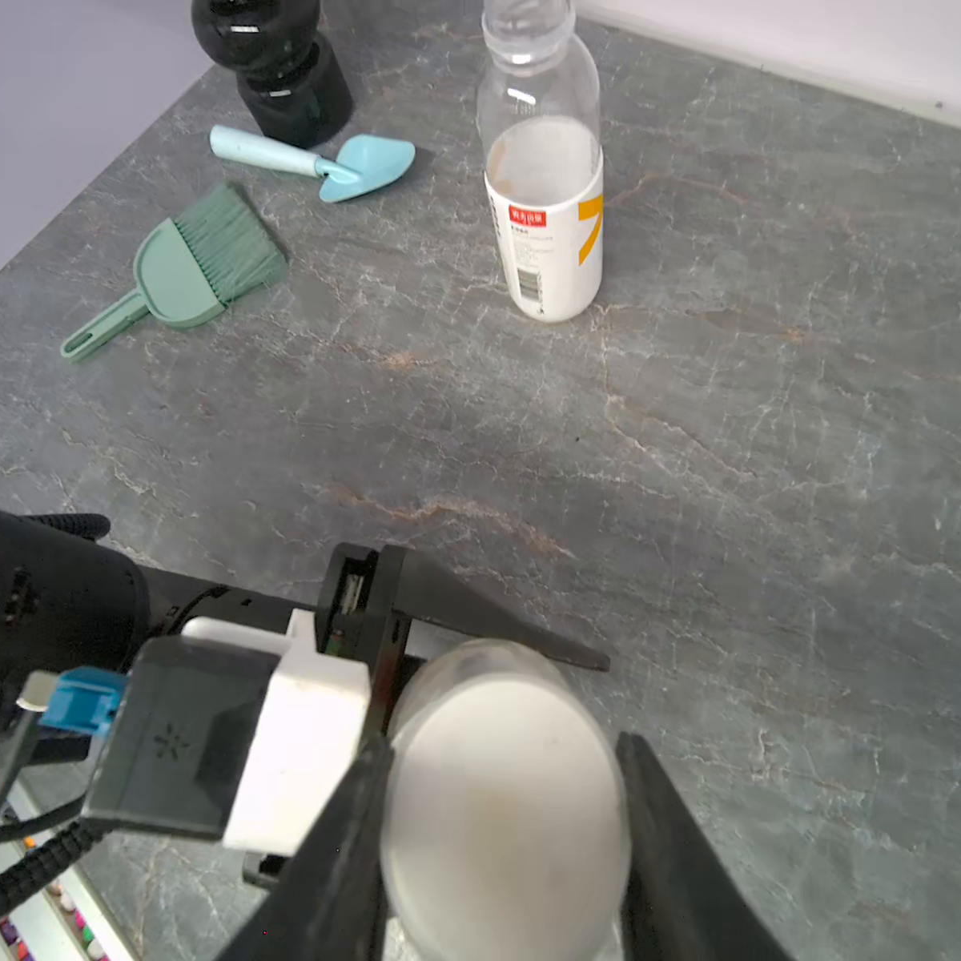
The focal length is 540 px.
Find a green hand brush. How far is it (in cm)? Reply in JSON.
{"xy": [206, 255], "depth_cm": 45.8}
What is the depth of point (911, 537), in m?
0.299
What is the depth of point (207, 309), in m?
0.436
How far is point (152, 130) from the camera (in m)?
0.550
